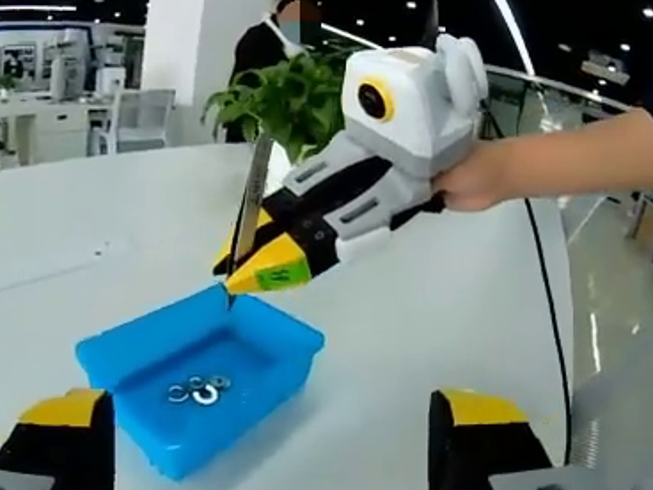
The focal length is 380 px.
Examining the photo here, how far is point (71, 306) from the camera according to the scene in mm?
332

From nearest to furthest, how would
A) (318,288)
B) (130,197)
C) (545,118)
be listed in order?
(318,288), (130,197), (545,118)

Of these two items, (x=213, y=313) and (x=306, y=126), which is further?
(x=306, y=126)

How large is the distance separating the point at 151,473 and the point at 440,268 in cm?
51.9

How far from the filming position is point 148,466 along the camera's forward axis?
0.204 meters

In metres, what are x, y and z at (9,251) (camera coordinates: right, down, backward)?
(-0.435, 0.015, -0.383)

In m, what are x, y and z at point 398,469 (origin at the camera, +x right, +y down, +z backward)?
(0.061, 0.171, -0.247)

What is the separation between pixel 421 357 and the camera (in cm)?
38.4

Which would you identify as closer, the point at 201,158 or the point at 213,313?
the point at 213,313

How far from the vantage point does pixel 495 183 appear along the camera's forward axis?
0.807 ft

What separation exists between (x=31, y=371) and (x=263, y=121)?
1.892 ft

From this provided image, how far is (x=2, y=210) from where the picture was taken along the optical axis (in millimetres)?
486

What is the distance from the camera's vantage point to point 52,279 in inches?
14.23

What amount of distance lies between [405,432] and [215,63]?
331.5 centimetres

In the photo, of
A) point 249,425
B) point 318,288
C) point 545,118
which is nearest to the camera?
point 249,425

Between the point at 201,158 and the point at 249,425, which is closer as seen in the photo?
the point at 249,425

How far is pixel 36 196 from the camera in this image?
1.892 ft

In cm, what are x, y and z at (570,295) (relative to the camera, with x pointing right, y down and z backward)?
(46.1, 9.8, -59.0)

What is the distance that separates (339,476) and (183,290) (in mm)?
280

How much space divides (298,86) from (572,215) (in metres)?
1.029

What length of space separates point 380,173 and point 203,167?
82.2 centimetres

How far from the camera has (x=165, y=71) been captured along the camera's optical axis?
300.2 centimetres

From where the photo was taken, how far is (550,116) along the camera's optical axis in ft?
16.683
